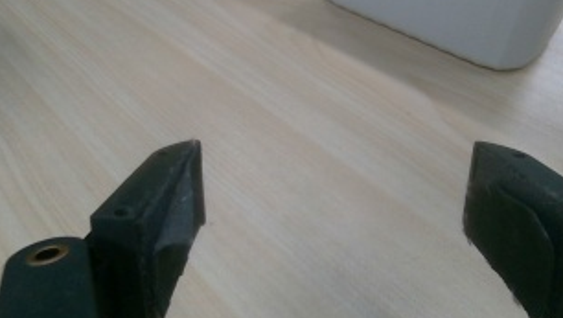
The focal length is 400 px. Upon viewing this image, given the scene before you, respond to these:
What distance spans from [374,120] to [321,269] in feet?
0.271

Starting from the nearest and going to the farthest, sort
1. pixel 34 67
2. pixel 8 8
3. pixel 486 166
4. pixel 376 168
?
1. pixel 486 166
2. pixel 376 168
3. pixel 34 67
4. pixel 8 8

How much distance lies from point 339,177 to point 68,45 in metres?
0.209

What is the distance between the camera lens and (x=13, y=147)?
223mm

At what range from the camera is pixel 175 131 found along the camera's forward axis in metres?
0.216

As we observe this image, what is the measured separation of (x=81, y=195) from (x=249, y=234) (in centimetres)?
8.8

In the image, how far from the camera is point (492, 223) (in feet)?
0.276

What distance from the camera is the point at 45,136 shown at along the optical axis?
22.5cm

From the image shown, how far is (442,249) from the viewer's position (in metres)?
0.163

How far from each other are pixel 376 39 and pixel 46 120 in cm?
19.9

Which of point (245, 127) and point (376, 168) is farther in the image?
point (245, 127)

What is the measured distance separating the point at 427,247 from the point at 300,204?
57 millimetres

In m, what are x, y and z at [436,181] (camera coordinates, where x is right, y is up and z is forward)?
(0.071, -0.010, 0.181)

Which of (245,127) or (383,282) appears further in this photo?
(245,127)

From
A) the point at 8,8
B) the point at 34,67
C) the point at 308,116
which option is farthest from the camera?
the point at 8,8

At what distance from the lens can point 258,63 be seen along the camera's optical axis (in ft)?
0.784

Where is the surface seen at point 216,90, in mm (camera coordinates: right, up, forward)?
(-37, 39, 230)

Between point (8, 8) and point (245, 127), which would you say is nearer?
point (245, 127)

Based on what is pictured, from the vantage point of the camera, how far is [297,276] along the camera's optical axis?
0.164 metres

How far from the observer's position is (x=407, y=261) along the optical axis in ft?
0.531

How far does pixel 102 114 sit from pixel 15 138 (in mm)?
48

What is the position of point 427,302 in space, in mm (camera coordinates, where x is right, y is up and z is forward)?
(56, -54, 152)

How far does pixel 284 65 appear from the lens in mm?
236
